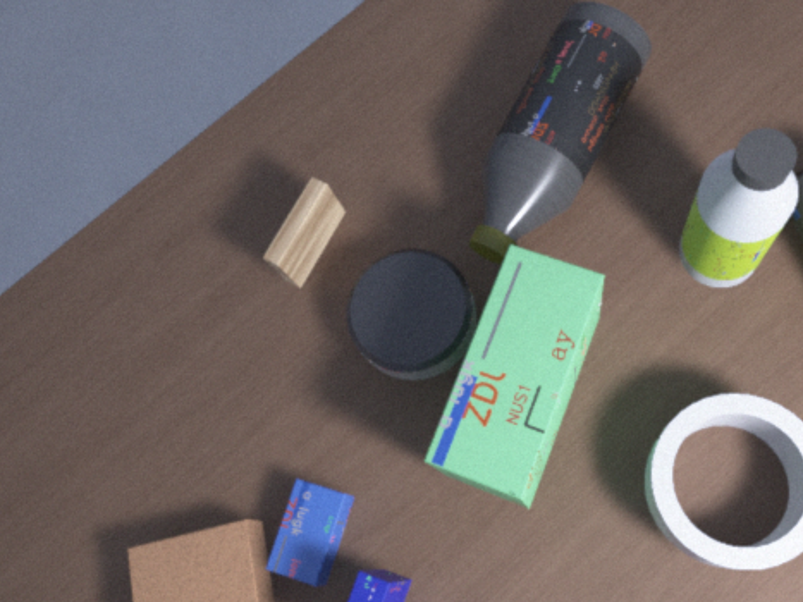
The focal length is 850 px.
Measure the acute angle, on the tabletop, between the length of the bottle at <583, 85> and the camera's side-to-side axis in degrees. Around 61 deg.
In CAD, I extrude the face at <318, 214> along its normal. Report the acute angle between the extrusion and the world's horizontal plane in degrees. Around 1 deg.
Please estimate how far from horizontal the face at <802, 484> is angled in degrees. Around 89 deg.
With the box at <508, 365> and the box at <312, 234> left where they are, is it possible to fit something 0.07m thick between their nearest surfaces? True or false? True.
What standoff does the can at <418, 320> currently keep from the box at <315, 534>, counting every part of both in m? Around 0.08m.
